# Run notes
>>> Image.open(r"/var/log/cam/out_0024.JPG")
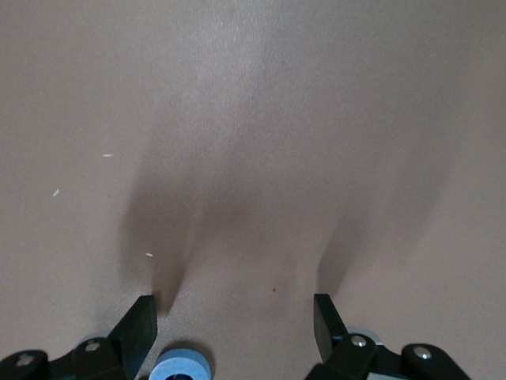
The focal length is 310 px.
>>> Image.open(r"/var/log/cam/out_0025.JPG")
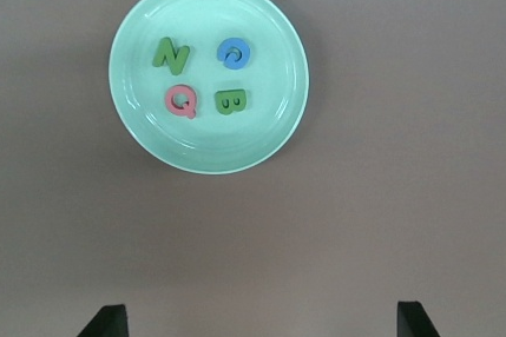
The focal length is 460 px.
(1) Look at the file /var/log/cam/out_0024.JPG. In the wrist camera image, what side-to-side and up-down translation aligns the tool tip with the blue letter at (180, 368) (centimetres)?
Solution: Just 3 cm left and 3 cm down.
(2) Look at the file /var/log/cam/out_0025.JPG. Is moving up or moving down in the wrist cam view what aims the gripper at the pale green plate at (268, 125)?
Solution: It's up.
